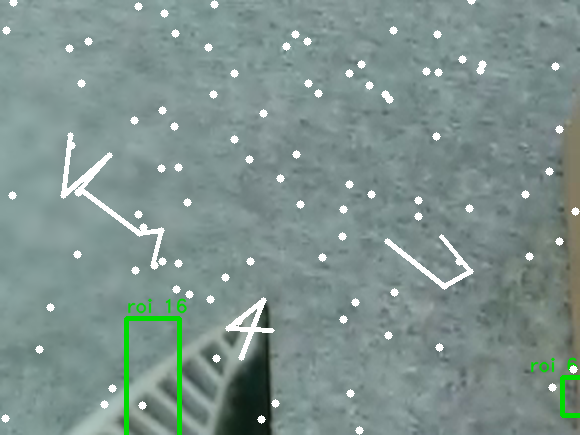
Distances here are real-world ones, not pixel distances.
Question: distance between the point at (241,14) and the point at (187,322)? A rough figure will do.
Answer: 14 cm

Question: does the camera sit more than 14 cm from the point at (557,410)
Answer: yes

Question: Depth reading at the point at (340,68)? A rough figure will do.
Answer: 34 cm

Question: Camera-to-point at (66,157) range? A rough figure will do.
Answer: 29 cm

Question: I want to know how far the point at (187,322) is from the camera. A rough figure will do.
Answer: 26 cm

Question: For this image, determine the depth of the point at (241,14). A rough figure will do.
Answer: 35 cm

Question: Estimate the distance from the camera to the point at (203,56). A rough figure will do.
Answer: 33 cm

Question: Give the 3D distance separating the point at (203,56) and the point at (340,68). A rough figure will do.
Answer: 5 cm

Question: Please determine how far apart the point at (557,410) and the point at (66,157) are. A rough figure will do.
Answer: 17 cm

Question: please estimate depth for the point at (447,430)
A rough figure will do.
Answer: 25 cm

